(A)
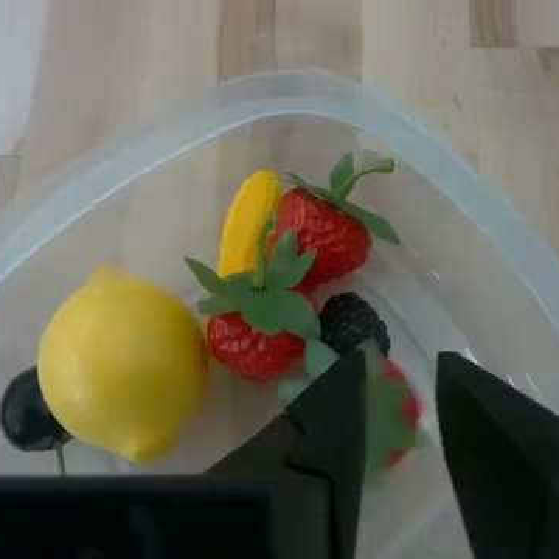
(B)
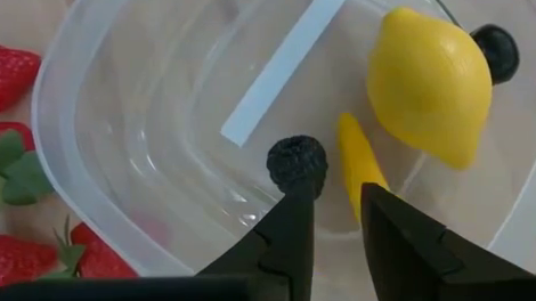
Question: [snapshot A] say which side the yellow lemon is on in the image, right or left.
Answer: left

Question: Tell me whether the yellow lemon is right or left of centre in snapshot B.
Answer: right

